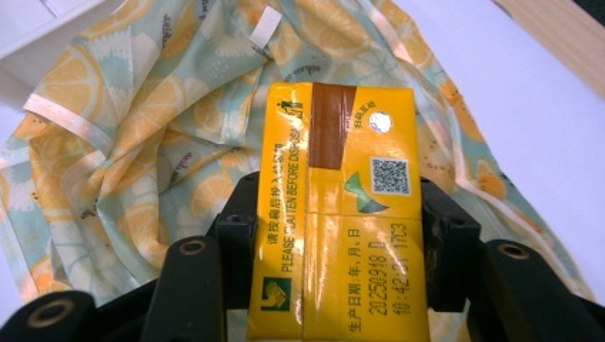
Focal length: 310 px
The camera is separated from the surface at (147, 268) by 138 mm.
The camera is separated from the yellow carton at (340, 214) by 76 mm.
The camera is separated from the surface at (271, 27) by 182 mm.
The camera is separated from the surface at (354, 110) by 84 mm.
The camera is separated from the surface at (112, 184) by 146 mm.
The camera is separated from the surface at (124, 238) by 138 mm.
